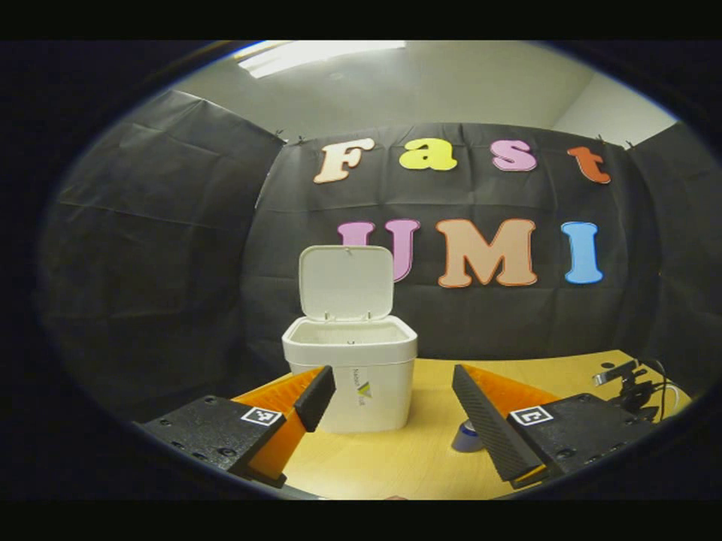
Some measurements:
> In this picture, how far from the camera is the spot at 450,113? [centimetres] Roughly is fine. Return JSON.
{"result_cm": 108}
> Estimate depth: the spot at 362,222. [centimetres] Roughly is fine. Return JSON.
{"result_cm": 88}
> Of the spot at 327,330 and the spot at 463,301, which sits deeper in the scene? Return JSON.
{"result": "spot at 463,301"}
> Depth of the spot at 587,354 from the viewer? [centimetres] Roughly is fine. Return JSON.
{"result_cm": 52}
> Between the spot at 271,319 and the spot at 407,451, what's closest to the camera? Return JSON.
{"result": "spot at 407,451"}
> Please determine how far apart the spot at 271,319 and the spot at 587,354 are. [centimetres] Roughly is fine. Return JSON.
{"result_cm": 130}
